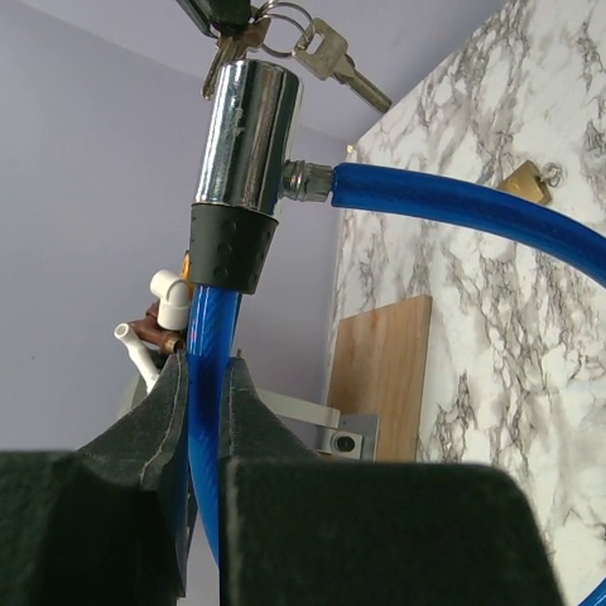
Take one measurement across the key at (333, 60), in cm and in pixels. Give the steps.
Actual span ≈ 4.2 cm
Endpoints: (303, 35), (389, 106)
Span in the image = sqrt((389 - 303)^2 + (106 - 35)^2) = 112 px
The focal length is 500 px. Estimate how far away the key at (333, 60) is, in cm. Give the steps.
Depth = focal length * actual span / span in the image = 500 * 4.2 / 112 = 18.8 cm
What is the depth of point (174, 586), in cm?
7.4
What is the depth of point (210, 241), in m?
0.131
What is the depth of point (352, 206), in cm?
14.0
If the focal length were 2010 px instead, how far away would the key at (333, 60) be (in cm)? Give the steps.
Depth = focal length * actual span / span in the image = 2010 * 4.2 / 112 = 75.4 cm
